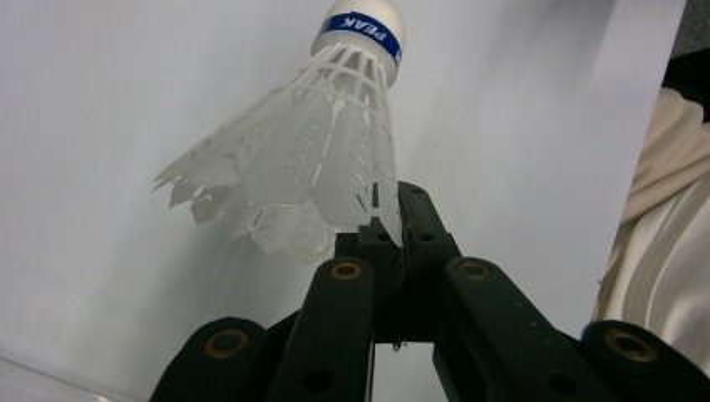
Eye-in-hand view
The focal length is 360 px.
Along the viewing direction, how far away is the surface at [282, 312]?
Looks like 8.3 inches.
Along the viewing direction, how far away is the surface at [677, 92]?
Looks like 11.7 inches.
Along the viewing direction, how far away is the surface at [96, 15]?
Looks like 8.8 inches.
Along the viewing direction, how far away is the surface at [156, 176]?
Looks like 8.4 inches.
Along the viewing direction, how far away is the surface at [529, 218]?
Looks like 8.8 inches.
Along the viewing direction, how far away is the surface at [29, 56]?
Looks like 8.6 inches.
